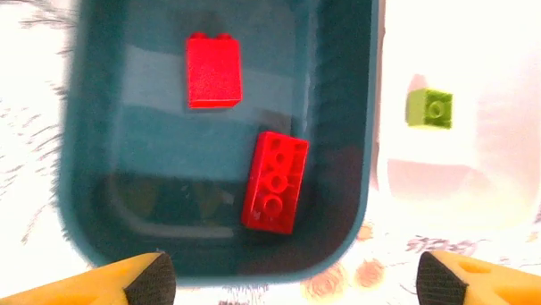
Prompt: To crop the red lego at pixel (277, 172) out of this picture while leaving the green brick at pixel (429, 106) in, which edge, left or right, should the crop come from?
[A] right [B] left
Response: B

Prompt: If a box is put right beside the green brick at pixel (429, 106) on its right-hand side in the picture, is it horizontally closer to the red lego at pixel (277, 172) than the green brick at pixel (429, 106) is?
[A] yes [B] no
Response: B

